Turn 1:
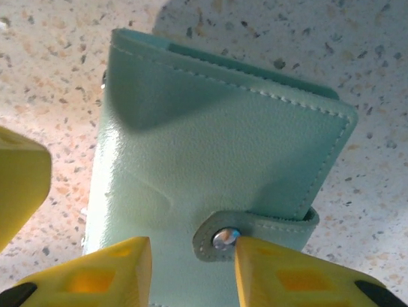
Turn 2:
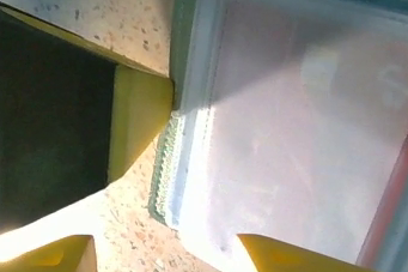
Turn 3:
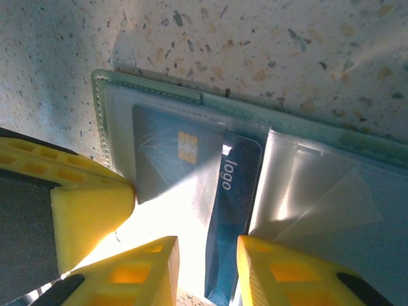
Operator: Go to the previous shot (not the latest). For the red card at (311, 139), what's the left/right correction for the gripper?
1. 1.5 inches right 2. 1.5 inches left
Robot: 1.
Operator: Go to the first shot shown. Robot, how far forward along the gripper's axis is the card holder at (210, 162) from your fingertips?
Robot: 0.4 inches
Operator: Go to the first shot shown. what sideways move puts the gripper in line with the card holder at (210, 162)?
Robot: 0.2 inches right
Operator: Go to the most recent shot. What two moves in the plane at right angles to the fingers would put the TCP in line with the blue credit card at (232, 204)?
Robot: 0.3 inches right, 0.7 inches up
